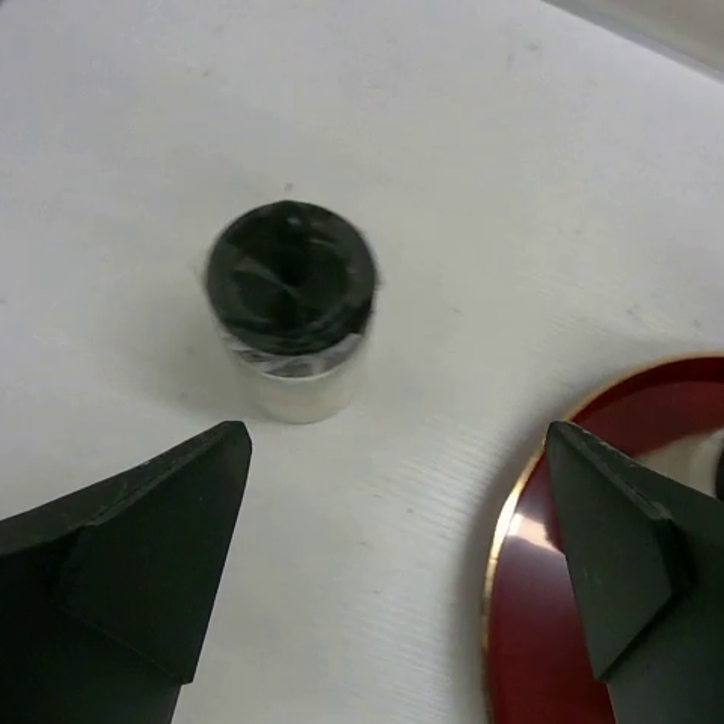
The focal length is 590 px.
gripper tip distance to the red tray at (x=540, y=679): 203 millimeters
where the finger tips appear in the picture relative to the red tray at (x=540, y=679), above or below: above
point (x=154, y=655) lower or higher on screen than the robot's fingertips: lower
